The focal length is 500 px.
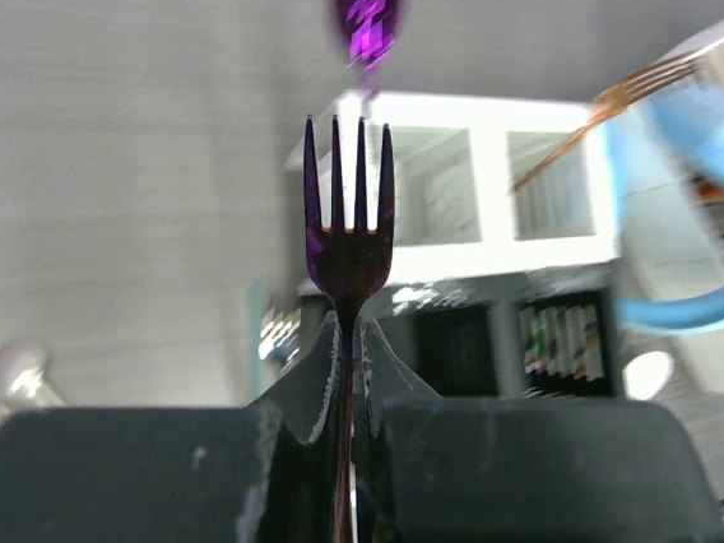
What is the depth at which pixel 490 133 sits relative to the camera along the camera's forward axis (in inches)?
11.91

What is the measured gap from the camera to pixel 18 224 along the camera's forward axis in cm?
32.3

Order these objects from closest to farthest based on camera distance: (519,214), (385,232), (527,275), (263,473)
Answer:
1. (263,473)
2. (385,232)
3. (527,275)
4. (519,214)

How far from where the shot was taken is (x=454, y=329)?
0.335 metres

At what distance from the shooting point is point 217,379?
1.185ft

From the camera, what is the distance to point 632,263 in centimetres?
51.3

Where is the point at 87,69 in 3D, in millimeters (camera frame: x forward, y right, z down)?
(343, -191, -141)

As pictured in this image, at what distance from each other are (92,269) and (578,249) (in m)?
0.322

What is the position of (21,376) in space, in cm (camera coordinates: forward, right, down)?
(31.7, -21.7, 6.7)

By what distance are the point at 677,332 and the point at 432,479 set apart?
45.5 centimetres

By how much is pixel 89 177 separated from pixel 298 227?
149 millimetres

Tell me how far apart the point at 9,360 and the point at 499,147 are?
33.5cm

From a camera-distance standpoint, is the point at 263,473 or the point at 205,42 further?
the point at 205,42

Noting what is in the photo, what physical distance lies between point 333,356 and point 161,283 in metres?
0.279

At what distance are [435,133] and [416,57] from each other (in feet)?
0.550

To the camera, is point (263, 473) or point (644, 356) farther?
point (644, 356)

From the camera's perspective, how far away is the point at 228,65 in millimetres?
378

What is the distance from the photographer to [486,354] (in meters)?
0.305

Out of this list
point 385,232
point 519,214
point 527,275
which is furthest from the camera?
point 519,214

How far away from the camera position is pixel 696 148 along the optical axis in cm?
37.7

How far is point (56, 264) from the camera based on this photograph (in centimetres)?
32.9

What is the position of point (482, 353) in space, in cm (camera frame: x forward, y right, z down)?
(31.0, 7.4, 5.1)

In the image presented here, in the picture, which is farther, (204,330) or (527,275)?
(204,330)
